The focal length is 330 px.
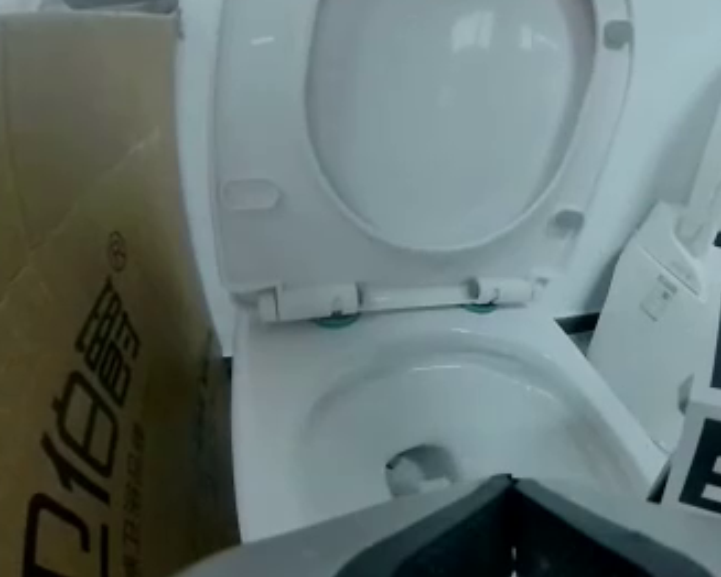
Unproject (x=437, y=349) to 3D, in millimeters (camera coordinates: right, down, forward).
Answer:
(83, 68, 363)

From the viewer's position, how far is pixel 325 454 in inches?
12.93

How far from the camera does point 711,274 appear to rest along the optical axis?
1.533 feet

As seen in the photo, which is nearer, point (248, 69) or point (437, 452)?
point (248, 69)

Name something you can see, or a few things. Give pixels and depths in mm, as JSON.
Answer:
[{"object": "raised seat", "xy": [433, 64], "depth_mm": 241}]

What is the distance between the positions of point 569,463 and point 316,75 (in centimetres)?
44.8

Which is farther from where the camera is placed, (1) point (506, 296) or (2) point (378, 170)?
(1) point (506, 296)

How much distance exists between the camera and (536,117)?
0.871 ft

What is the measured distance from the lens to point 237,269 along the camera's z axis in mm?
288

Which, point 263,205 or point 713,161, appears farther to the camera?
point 713,161

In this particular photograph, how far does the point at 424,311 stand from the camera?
0.369 m

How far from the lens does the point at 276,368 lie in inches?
11.96

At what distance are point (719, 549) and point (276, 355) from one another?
32.0 cm

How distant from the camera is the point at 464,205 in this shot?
1.000 ft

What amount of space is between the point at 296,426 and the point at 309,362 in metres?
0.063

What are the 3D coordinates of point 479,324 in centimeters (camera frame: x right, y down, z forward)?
(13.3, 4.1, 36.3)

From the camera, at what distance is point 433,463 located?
1.485ft

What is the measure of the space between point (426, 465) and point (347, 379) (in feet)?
0.840
